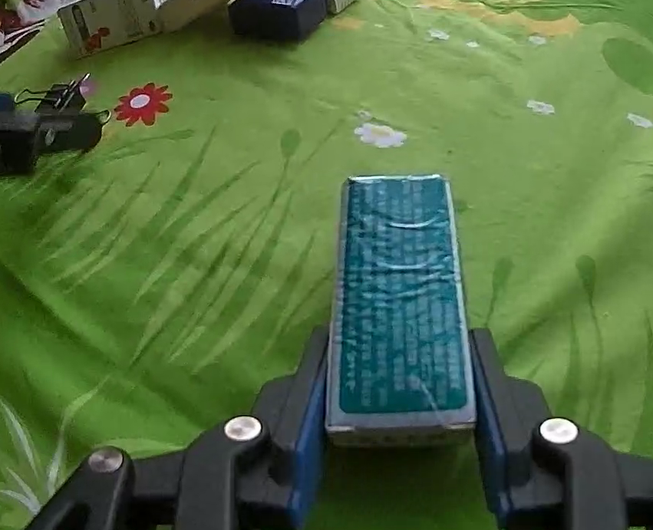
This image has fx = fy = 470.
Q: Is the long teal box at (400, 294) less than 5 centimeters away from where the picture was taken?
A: no
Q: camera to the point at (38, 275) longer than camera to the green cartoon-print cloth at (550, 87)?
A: no
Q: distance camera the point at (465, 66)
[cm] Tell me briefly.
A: From where the picture was taken, the point at (465, 66) is about 21.0 centimeters away.
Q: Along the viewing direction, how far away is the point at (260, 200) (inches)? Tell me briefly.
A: The point at (260, 200) lies at roughly 6.7 inches from the camera.
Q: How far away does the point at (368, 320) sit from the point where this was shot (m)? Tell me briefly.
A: Looking through the camera, the point at (368, 320) is about 0.106 meters away.
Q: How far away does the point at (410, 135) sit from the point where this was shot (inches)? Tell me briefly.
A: From the lens, the point at (410, 135) is about 7.2 inches away.
